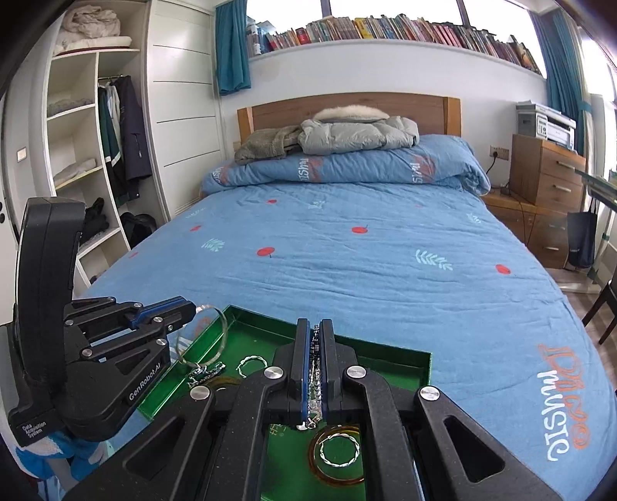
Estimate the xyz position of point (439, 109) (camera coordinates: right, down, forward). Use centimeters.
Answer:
(80.5, -98.6, 113.6)

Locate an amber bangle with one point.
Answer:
(339, 482)

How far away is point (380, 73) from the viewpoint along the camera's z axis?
1159mm

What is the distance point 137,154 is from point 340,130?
45.74 inches

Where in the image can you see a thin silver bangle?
(224, 332)

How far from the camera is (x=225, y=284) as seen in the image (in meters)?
0.462

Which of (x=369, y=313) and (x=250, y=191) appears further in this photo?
(x=250, y=191)

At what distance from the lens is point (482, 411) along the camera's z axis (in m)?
0.189

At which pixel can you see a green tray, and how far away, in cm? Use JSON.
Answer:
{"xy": [386, 353], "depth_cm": 27.3}

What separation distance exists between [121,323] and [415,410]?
19.3 centimetres

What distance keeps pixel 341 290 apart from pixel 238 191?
977 mm

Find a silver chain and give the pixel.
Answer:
(315,370)

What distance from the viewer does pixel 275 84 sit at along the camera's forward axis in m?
1.359

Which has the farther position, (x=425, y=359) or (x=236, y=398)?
(x=425, y=359)

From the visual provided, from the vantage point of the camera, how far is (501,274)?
1.337ft

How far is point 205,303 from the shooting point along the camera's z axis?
0.413 m

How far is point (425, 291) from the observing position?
40.2 centimetres

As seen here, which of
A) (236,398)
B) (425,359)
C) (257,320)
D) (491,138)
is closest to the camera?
(236,398)

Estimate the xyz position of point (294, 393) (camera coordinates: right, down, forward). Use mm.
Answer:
(-7, 44, 71)

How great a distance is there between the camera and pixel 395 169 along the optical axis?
39.95 inches

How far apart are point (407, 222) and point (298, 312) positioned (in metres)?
0.461
